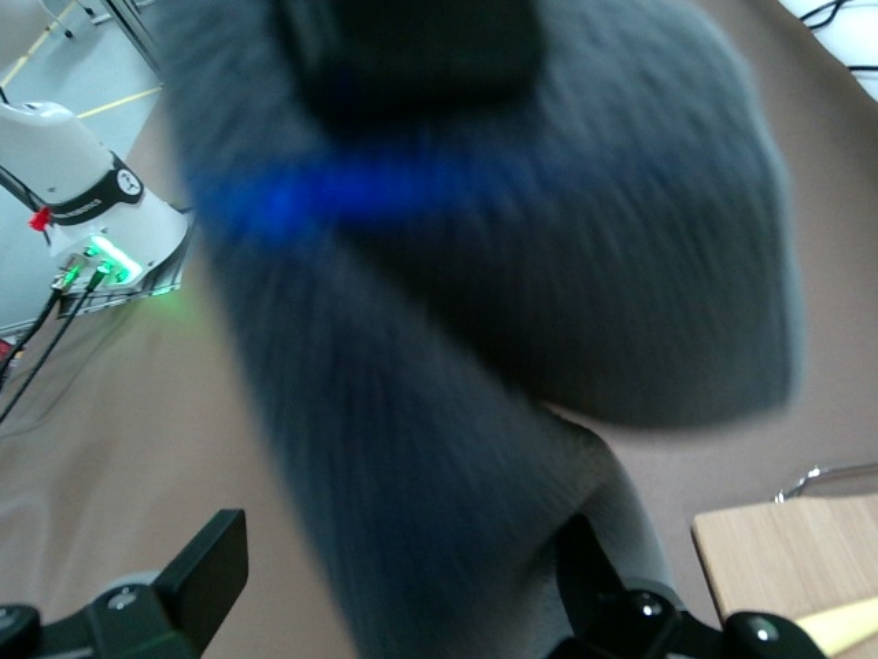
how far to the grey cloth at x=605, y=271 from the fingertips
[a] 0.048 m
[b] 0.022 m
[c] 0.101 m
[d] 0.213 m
[c] 0.101 m

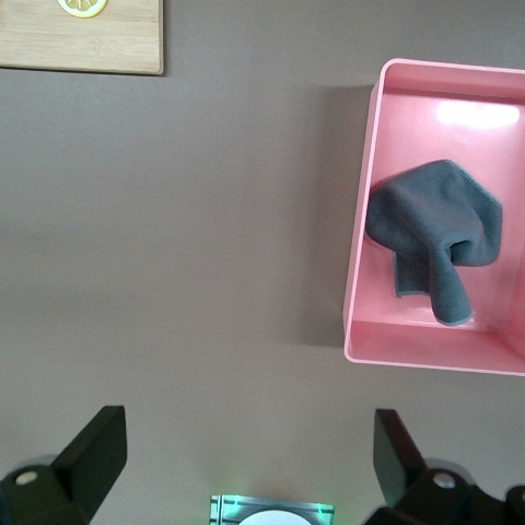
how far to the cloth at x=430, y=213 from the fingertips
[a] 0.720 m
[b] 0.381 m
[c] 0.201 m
[b] 0.381 m

